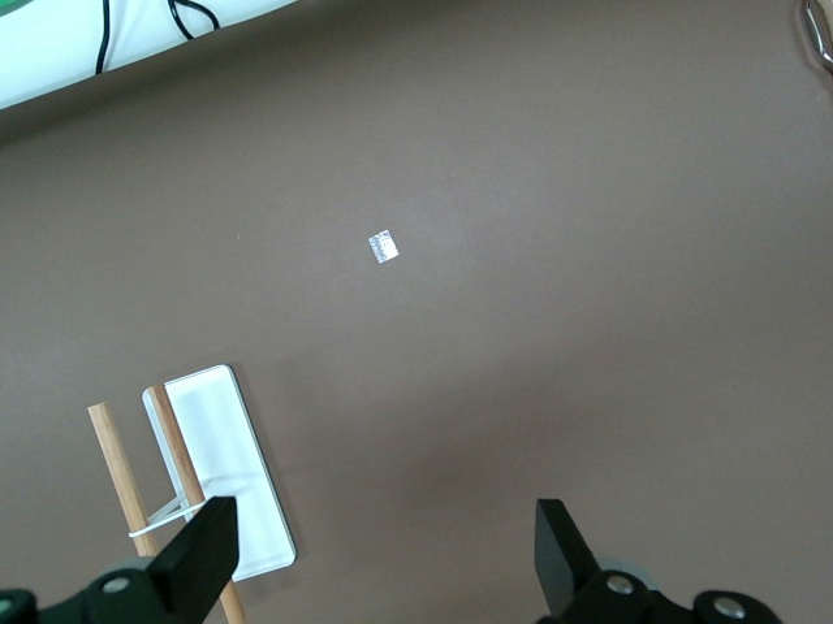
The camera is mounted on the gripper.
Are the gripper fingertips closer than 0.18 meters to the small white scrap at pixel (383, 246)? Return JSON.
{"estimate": false}
